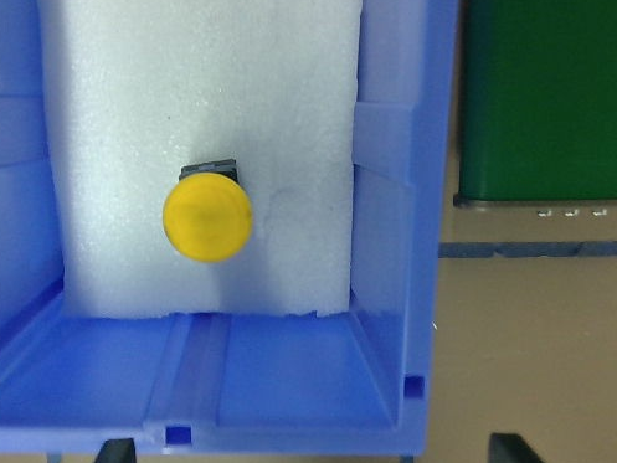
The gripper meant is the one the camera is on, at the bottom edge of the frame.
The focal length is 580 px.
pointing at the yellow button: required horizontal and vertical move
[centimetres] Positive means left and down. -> [+4, -6]
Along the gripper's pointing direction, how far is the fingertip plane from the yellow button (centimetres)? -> 10
